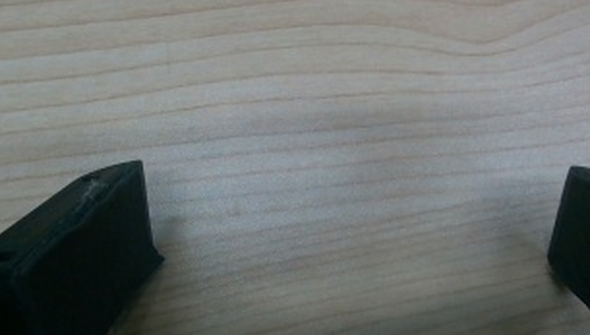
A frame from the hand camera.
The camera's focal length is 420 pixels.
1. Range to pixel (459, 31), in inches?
Roughly 4.9 in.
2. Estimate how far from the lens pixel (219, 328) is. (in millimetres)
Roughly 93 mm.
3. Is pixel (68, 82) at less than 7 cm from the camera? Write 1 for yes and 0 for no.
0
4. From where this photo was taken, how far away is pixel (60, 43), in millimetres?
Roughly 128 mm.
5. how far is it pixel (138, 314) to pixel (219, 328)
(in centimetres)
Roughly 1.9 cm.
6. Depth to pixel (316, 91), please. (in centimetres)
Roughly 11.8 cm.
